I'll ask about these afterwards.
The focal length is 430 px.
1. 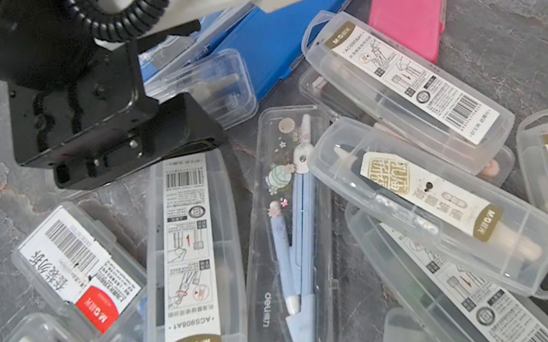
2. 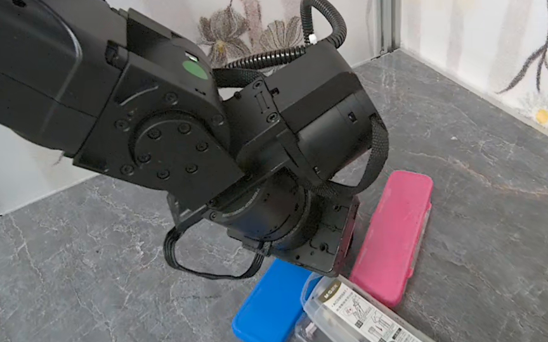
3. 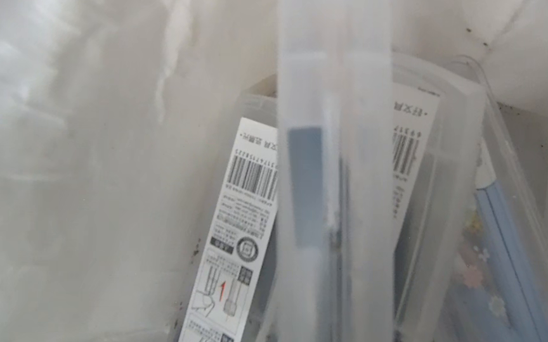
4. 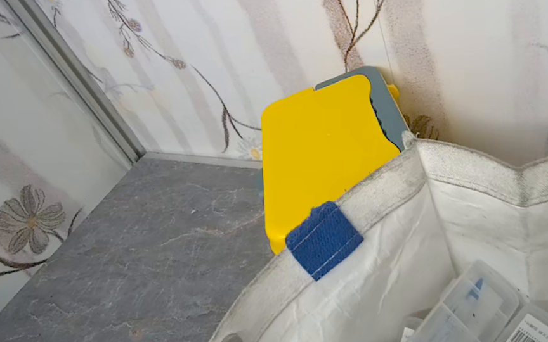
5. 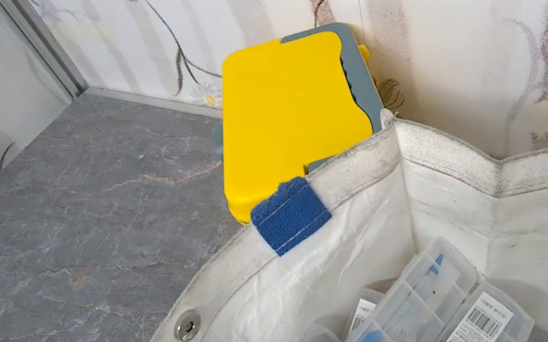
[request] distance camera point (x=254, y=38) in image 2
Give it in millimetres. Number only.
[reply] 677
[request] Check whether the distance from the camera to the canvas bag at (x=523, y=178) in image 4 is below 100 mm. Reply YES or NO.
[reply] NO
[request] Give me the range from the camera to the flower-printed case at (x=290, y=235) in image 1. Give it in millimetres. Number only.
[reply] 242
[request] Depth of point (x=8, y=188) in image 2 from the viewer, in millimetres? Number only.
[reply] 652
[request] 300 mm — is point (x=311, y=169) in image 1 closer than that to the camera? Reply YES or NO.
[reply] YES
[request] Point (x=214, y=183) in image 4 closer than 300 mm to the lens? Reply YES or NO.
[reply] NO
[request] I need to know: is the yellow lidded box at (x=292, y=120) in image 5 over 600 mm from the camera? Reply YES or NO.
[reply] NO
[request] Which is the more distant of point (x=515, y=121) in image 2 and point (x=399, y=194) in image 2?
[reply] point (x=515, y=121) in image 2
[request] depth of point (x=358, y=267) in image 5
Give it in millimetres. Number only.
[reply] 311
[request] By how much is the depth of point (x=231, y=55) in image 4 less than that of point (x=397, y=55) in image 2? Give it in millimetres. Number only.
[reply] 97
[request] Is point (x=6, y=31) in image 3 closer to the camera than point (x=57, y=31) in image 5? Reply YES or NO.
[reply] YES
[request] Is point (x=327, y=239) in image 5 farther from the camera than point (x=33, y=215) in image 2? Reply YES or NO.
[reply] NO
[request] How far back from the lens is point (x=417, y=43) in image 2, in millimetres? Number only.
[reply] 716
